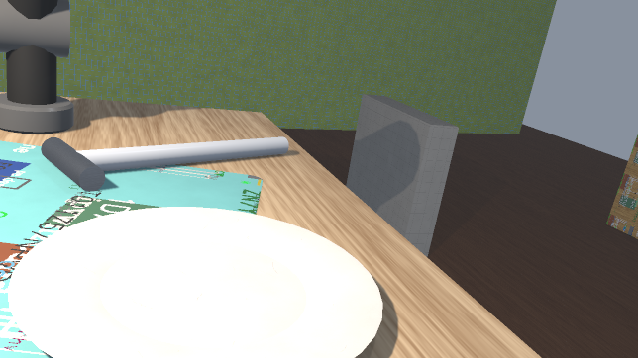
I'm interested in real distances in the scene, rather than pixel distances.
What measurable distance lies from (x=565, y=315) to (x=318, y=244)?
173.3cm

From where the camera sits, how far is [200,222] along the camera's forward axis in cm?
47.9

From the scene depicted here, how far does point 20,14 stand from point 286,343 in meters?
0.560

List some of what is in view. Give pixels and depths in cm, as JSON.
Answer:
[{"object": "plate", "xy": [195, 302], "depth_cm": 36.6}, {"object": "hammer", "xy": [150, 156], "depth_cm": 61.8}]

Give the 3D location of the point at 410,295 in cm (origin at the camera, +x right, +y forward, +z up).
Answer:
(7.4, 43.5, -9.5)

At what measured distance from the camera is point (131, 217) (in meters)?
0.460

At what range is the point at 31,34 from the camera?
2.161 feet

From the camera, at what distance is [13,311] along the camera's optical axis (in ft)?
1.008

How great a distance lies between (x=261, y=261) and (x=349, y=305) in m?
0.093

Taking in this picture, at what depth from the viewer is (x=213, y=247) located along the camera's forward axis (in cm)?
44.9

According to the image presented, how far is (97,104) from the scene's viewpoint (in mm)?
905

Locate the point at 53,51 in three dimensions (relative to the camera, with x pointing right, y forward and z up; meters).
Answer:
(-0.348, 0.688, 0.166)

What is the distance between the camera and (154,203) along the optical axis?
1.743 ft

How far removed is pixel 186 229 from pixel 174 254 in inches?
1.60

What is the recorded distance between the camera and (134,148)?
0.609 m
